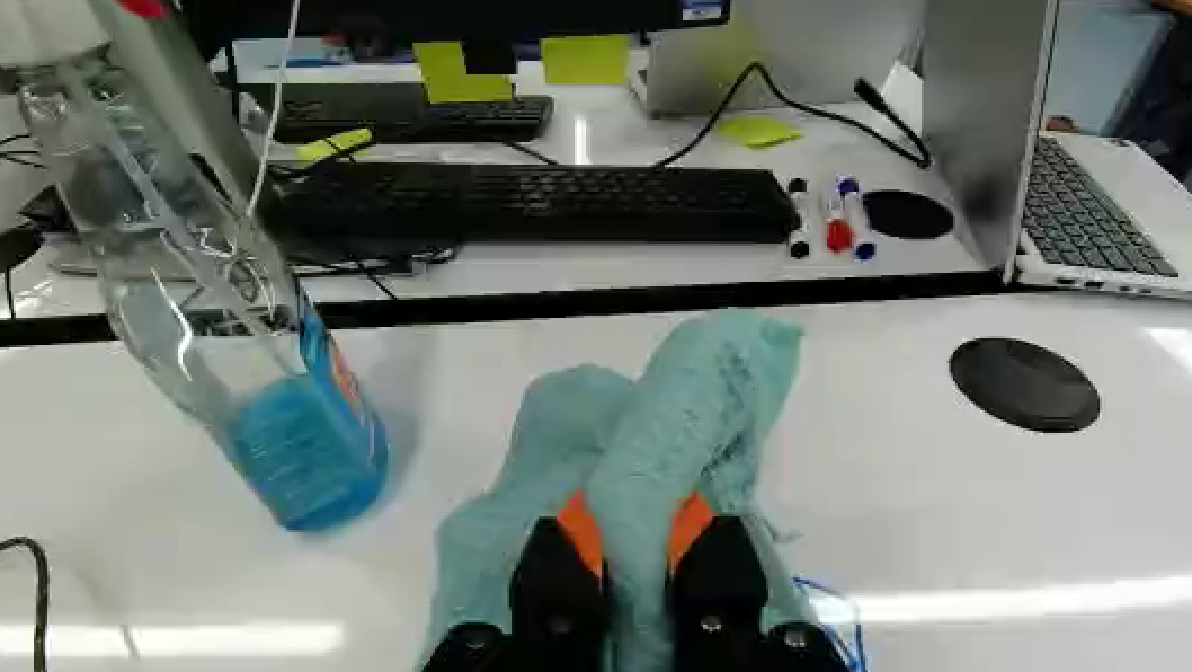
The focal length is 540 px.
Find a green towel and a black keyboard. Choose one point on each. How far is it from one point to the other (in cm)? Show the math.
Green towel: pixel (679, 434), depth ~ 15.4 cm
Black keyboard: pixel (318, 109), depth ~ 63.0 cm
Difference in the image plane ~ 52.6 cm
Depth difference = 63.0 - 15.4 = 47.6 cm
Straight-line distance = sqrt(difference in the image plane**2 + depth difference**2) = sqrt(52.6**2 + 47.6**2) = 70.9 cm
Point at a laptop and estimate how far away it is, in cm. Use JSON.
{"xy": [1073, 210], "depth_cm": 47.8}
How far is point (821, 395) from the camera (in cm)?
35.0
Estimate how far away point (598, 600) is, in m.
0.126
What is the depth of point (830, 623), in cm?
25.0
